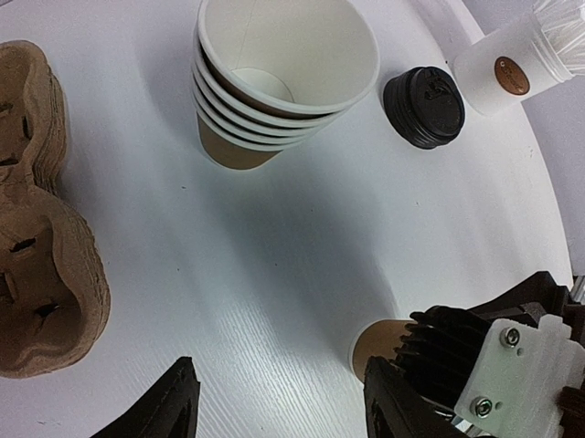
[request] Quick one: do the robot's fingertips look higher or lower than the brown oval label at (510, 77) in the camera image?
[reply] lower
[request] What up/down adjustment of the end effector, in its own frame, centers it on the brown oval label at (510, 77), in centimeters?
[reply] 11.8 up
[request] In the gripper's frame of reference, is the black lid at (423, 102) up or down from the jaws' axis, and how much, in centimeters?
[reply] 7.0 up
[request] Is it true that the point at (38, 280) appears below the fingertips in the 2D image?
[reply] no
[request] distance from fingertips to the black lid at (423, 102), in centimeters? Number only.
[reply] 28.9
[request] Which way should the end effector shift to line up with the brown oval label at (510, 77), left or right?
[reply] right
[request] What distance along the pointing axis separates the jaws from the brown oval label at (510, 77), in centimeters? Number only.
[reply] 27.3
